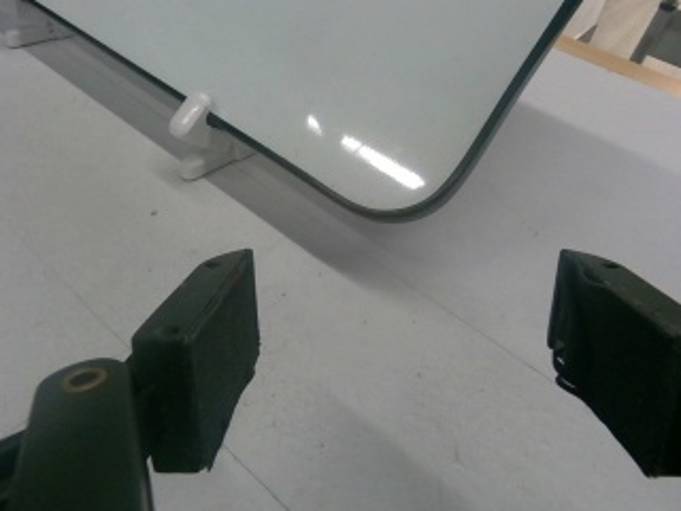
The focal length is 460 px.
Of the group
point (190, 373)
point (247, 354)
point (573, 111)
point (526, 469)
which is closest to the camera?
point (190, 373)

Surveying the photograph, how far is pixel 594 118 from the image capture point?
0.994 ft

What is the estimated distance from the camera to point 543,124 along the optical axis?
0.952 feet

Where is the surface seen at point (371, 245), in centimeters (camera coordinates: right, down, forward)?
(1.4, -0.4, 20.4)

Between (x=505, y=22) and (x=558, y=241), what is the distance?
0.344ft

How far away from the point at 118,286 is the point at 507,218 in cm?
17.6

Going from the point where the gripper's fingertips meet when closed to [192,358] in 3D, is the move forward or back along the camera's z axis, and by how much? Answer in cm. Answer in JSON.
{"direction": "back", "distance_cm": 4.4}

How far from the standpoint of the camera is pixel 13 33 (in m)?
0.283

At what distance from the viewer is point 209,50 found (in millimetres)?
212

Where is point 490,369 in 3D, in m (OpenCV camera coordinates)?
(0.056, 0.042, 0.168)

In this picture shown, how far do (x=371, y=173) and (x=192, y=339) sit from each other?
122 mm

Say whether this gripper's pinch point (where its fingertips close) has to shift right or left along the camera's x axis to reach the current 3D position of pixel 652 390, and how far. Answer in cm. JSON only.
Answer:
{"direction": "right", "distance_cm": 3.4}

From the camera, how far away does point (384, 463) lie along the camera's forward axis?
0.143 meters

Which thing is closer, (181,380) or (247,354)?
(181,380)

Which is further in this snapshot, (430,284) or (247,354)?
(430,284)

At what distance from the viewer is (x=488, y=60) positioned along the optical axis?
166 mm

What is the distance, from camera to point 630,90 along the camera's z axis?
339mm

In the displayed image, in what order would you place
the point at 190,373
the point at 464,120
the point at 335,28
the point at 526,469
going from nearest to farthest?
the point at 190,373 < the point at 526,469 < the point at 464,120 < the point at 335,28

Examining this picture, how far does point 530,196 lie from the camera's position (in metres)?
0.239

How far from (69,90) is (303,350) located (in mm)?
210

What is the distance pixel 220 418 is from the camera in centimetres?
7.8

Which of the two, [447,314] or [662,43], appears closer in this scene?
[447,314]

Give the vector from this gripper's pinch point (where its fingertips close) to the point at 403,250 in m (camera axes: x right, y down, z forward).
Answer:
(0.014, -0.009, 0.092)

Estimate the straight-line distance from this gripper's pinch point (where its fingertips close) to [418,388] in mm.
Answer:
64

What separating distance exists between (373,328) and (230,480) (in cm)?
7.0

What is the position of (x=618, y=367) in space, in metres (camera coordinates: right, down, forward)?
(0.047, 0.019, 0.076)

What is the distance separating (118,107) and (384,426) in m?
0.219
